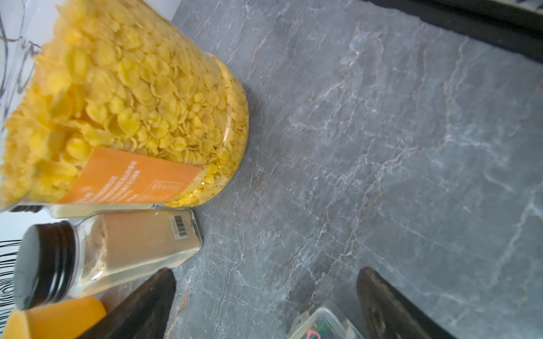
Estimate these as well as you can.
> Where's the end case at 320,326 relative to you, gripper frame, all three ways in cm? A rough figure will do. Reply in plain English.
My fingers reach the end case at 320,326 once I move 4 centimetres to the right, 6 centimetres down and 1 centimetre forward.
